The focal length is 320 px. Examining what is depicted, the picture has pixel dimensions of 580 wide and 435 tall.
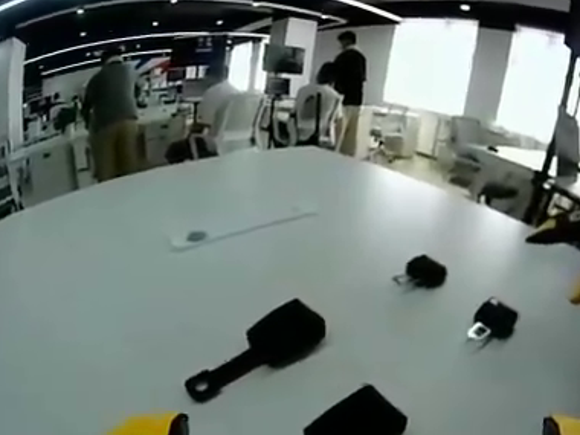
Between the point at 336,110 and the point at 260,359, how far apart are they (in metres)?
3.178

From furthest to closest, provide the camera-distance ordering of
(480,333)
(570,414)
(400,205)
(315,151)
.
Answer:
(315,151) → (400,205) → (480,333) → (570,414)

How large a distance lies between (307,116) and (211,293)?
298.2 centimetres

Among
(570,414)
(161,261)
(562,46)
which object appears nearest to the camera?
(570,414)

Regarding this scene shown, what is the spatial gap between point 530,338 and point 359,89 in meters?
3.827

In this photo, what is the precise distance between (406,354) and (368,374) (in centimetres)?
5.5

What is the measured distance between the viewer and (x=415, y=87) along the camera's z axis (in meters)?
4.817

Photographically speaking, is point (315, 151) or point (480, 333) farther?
point (315, 151)

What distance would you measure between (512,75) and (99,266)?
16.261 feet

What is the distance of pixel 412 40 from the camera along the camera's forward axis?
15.246 ft

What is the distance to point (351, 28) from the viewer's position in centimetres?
557.4

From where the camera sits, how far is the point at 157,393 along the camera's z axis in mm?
273

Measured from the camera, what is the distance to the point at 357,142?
12.797ft

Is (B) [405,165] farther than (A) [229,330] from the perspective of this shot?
Yes

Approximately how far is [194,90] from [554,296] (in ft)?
10.708

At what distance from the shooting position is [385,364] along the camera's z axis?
306 millimetres

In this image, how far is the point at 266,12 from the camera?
5.645m

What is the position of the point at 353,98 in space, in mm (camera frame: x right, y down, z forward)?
(702, -1463, 3702)

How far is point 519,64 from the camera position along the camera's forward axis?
333.6cm

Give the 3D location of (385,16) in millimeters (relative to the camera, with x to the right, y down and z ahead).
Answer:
(1424, -3637, 4760)

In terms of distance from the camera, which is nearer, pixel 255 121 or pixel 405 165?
pixel 255 121

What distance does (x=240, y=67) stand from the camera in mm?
5800

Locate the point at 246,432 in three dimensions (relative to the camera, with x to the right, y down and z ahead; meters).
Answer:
(-0.048, 0.183, 0.237)
